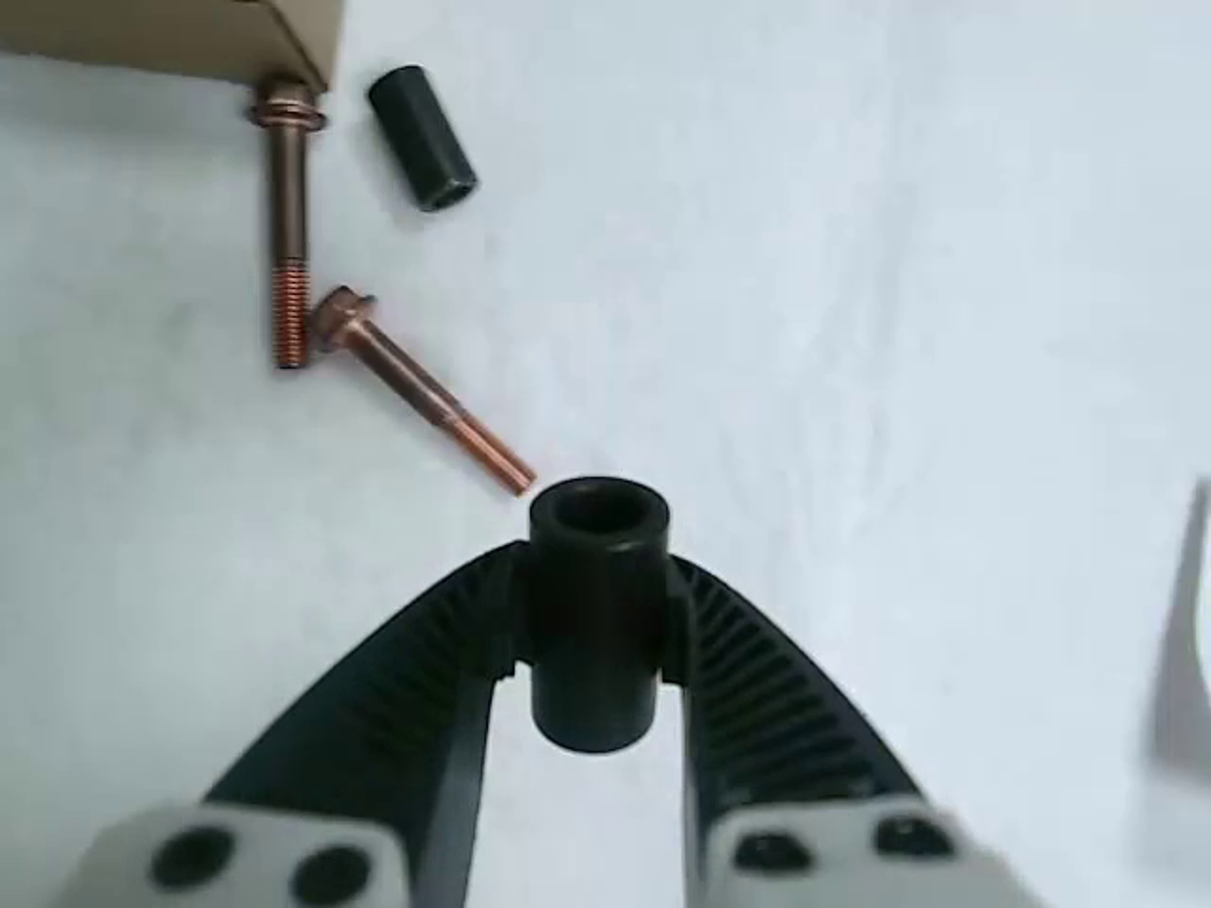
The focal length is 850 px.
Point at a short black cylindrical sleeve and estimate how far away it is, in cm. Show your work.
Position in the image: (424, 163)
Endpoints: (392, 152), (451, 123)
Span in the image = sqrt((451 - 392)^2 + (152 - 123)^2) = 66 px
Physical span ≈ 1.8 cm
Depth = focal length * physical span / span in the image = 850 * 1.8 / 66 = 23.2 cm
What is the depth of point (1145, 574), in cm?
24.7
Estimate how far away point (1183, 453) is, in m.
0.247
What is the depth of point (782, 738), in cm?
9.3
